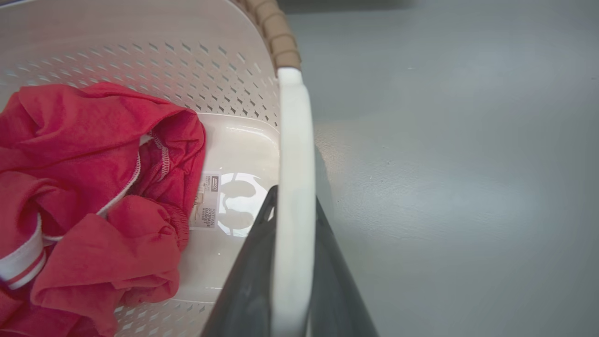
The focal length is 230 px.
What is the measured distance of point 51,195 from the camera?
0.415 ft

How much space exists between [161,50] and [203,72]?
0.03 m

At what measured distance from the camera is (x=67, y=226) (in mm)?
131

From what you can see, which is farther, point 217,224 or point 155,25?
point 217,224

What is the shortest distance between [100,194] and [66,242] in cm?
4.3

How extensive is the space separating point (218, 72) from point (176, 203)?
105 mm

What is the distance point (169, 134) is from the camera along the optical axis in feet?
0.59

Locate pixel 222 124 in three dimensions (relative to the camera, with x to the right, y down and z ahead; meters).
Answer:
(-0.065, -0.052, 0.196)

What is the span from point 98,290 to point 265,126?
156 mm

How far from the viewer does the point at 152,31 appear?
11.8 centimetres

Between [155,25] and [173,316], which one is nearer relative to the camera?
[155,25]

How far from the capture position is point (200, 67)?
0.467 feet

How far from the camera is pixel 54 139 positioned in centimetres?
13.6

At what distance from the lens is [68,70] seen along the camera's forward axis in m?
0.14

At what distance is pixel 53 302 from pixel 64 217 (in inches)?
1.85

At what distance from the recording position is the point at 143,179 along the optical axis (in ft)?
0.58

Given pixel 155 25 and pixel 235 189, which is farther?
pixel 235 189

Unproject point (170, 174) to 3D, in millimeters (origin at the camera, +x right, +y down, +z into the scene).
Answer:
(-103, -9, 184)

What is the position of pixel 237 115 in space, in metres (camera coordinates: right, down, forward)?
(-0.050, -0.058, 0.189)

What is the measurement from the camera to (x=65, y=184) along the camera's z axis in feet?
0.46

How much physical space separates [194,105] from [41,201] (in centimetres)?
11.1
